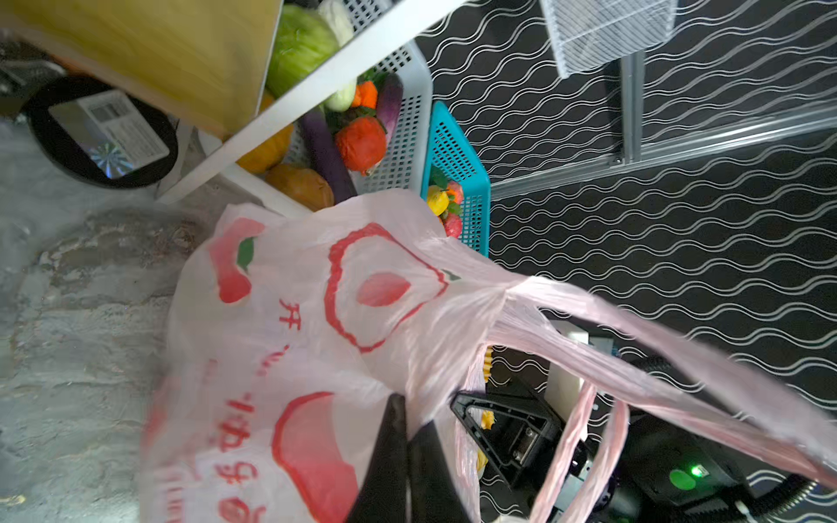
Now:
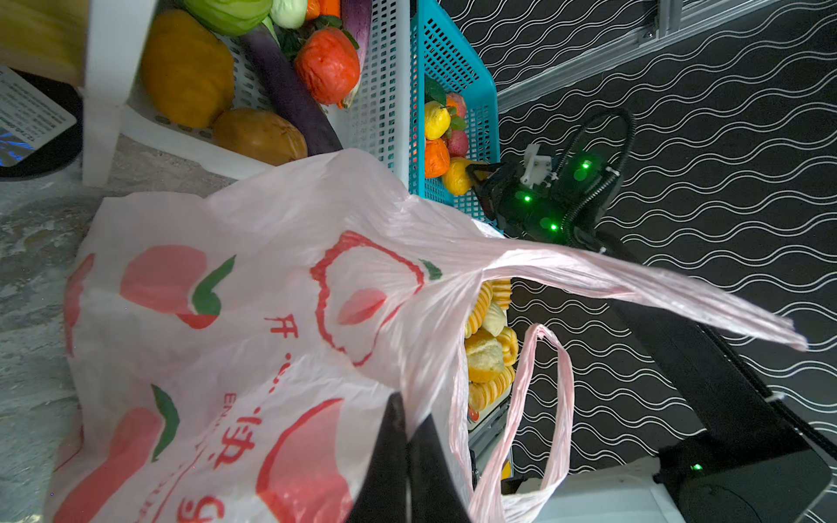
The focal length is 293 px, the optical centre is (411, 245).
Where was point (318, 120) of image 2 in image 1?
[346, 182]
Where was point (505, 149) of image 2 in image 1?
[495, 232]
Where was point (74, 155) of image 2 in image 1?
[159, 179]
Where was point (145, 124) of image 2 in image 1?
[233, 166]
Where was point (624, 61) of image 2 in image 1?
[598, 176]
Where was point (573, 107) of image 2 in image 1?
[556, 206]
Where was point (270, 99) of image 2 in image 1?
[311, 160]
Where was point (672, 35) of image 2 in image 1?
[635, 164]
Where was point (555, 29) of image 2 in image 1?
[542, 144]
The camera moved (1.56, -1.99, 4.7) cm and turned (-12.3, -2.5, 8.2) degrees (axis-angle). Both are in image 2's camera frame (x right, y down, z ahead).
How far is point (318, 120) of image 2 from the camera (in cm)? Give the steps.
Same point in image 1: (346, 182)
Lens distortion: small, but non-square pixels can throw off triangulation
Depth ≈ 32.0 cm
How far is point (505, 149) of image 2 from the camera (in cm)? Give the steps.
Same point in image 1: (495, 232)
Lens distortion: small
Corrected for the turn = (495, 232) rotated by (12.3, 2.5, -8.2) degrees = (505, 153)
Parallax in y = 153 - 149 = 4 px, too small to triangulate
Depth ≈ 78.4 cm
